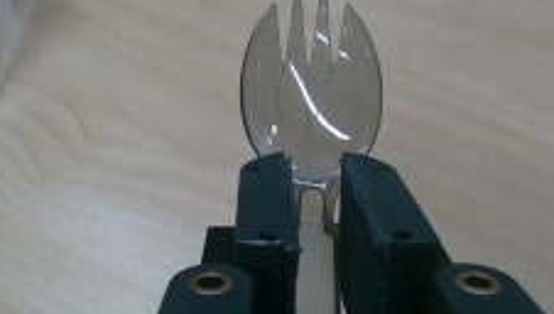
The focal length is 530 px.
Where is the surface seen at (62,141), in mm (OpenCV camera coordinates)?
(-97, -7, 239)

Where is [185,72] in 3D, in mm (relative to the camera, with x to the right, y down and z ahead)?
(-45, -41, 260)

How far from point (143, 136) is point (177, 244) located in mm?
60

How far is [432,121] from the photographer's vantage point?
0.737 ft

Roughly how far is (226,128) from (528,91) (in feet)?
0.429

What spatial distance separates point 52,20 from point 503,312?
0.298m

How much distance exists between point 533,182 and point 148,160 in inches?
6.02

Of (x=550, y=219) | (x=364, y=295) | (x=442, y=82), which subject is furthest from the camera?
(x=442, y=82)

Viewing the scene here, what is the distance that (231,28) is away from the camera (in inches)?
10.94

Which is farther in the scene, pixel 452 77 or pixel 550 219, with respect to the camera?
pixel 452 77

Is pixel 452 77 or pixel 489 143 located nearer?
pixel 489 143

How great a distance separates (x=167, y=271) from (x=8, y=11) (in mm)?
176

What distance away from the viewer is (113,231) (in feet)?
0.670

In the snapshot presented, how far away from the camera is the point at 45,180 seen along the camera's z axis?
0.225 m

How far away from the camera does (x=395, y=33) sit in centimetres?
26.4

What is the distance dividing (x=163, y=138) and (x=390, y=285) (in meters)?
0.173

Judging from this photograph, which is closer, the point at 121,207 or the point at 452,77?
the point at 121,207

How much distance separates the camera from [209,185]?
215 millimetres

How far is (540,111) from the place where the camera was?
22.3 centimetres

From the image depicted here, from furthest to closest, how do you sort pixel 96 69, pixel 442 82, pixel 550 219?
pixel 96 69 → pixel 442 82 → pixel 550 219

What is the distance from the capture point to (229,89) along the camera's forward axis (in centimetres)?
24.8

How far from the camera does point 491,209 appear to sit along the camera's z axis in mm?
195

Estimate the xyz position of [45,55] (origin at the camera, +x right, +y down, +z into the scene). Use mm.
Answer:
(-123, -54, 280)
